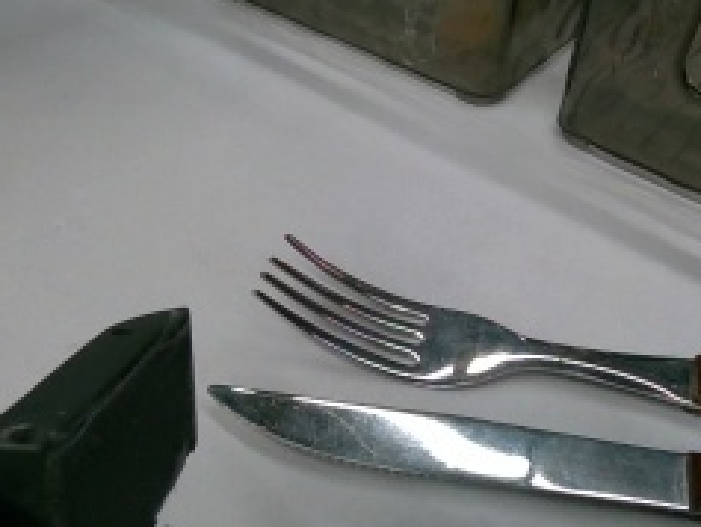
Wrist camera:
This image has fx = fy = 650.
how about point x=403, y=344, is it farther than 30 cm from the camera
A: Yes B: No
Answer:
B
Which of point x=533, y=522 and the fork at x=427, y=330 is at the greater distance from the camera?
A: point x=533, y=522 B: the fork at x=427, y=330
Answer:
B
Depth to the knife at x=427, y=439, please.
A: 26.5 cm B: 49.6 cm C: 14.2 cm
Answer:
C
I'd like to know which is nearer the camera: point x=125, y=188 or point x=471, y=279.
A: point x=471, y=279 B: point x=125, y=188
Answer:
A
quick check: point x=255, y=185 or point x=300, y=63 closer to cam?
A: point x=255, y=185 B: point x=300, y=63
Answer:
A
